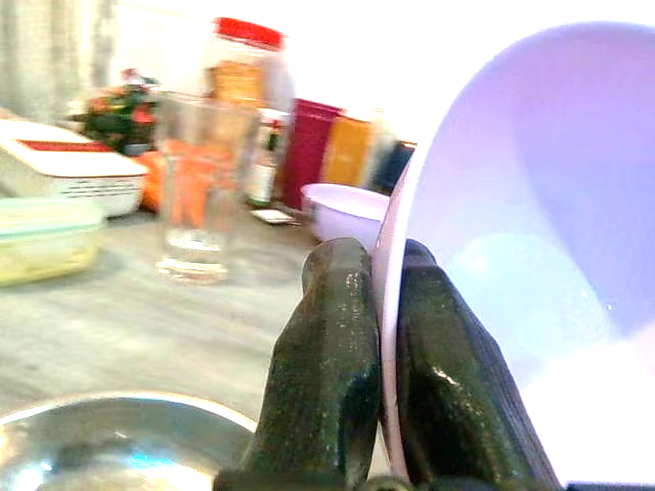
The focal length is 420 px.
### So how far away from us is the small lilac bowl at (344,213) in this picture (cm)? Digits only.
45.1

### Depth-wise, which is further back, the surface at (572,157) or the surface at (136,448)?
surface at (136,448)

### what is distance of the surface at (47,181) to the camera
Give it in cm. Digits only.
38.3

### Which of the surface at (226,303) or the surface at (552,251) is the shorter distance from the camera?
surface at (552,251)

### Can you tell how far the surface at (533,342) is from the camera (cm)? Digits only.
13.4

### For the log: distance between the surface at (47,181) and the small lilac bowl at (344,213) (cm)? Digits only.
28.7

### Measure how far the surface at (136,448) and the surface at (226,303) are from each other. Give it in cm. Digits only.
16.9

